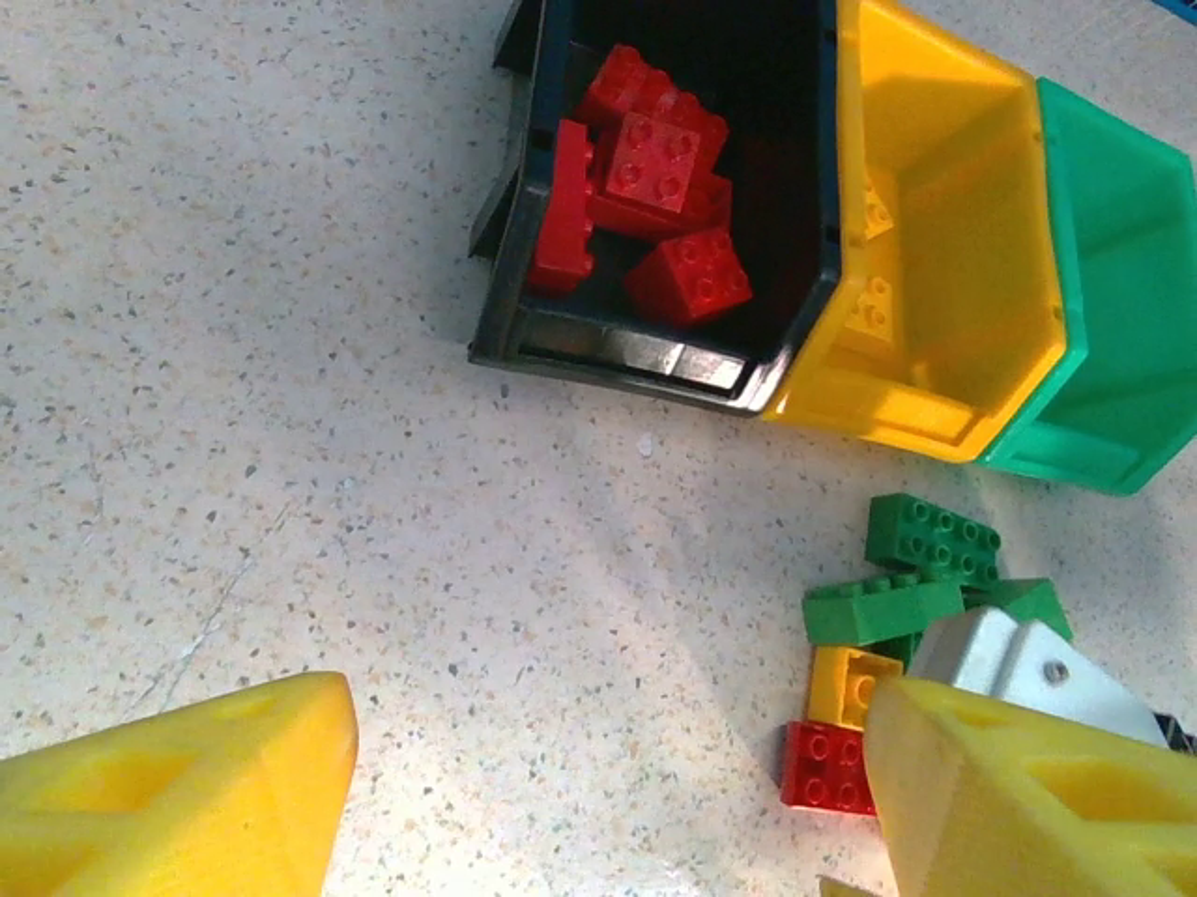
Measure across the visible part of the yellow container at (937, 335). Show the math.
Physical size ≈ 18.3 cm
Edges: (903, 447), (974, 47)
Size in the image = √((974 - 903)² + (447 - 47)²) = 406 px
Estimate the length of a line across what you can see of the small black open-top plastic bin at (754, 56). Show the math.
Physical size ≈ 12.8 cm
Edges: (487, 202), (839, 208)
Size in the image = √((839 - 487)² + (208 - 202)²) = 352 px
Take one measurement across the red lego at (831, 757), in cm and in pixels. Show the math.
Physical size ≈ 3.0 cm
Edges: (826, 808), (835, 728)
Size in the image = √((835 - 826)² + (808 - 728)²) = 81 px
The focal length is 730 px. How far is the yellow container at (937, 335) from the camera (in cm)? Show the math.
Distance = focal length · physical size / size in the image = 730 · 18.3 / 406 = 32.9 cm
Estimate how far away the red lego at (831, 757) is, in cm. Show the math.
Distance = focal length · physical size / size in the image = 730 · 3.0 / 81 = 27.0 cm
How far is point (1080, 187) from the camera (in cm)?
39.7
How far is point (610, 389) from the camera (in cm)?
30.4
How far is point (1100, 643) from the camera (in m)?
0.399
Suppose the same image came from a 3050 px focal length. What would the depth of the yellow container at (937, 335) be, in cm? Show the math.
Distance = focal length · physical size / size in the image = 3050 · 18.3 / 406 = 137.5 cm
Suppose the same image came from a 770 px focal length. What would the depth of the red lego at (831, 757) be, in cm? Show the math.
Distance = focal length · physical size / size in the image = 770 · 3.0 / 81 = 28.5 cm
